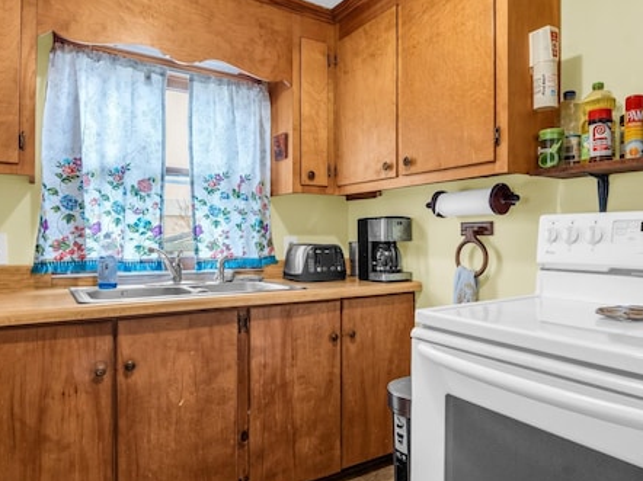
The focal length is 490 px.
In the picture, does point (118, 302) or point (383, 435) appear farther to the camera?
point (383, 435)

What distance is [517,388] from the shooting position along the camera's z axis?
0.90m

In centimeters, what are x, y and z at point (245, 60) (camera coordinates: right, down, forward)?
(-34, -82, 225)

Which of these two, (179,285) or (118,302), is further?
(179,285)

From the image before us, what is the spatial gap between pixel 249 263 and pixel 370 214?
0.70 m

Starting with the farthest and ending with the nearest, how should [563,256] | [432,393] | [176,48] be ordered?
1. [176,48]
2. [563,256]
3. [432,393]

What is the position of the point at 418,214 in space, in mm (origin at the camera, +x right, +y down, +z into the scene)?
(473, -126, 2332)

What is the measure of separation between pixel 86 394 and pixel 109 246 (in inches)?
30.2

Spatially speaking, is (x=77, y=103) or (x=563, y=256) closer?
(x=563, y=256)

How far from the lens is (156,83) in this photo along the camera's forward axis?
7.57 ft

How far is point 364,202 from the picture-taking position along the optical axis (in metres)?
2.71

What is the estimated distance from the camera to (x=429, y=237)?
2.27 m

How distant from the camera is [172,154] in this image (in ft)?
7.88

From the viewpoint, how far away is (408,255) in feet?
7.89

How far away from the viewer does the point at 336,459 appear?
206cm

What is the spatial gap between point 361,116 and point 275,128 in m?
0.51

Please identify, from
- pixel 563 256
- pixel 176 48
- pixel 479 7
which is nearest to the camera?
pixel 563 256

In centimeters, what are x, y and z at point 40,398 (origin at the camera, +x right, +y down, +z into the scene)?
(-84, 48, 154)

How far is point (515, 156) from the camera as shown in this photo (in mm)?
1591

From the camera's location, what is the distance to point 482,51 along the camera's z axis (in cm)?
167

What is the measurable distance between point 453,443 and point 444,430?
3 centimetres

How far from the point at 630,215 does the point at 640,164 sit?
0.18 m

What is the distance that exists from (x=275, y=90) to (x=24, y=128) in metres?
1.16
